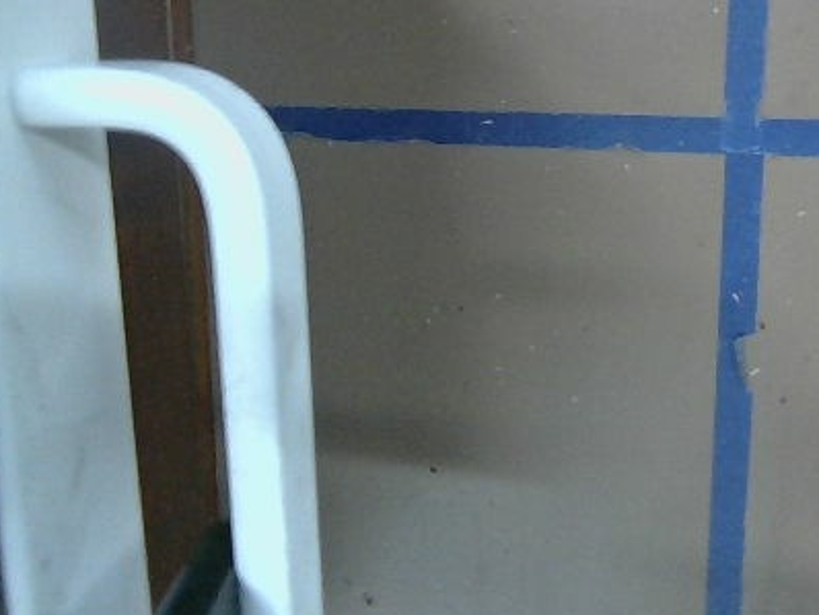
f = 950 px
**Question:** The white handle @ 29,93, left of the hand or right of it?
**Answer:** Left.

